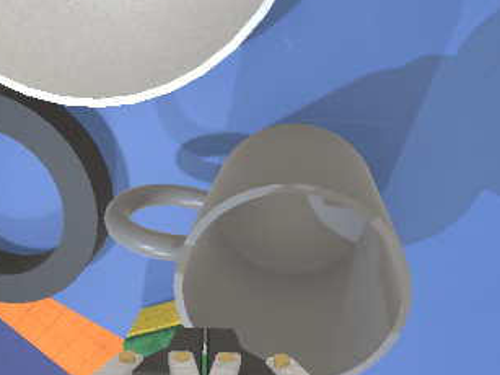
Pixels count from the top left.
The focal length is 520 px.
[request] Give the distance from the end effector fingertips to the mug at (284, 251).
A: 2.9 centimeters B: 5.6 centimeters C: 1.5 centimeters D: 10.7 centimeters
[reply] D: 10.7 centimeters
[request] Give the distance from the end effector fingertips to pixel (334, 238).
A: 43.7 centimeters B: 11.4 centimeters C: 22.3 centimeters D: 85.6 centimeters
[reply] B: 11.4 centimeters
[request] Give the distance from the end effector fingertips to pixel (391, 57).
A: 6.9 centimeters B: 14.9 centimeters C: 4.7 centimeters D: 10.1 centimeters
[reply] B: 14.9 centimeters
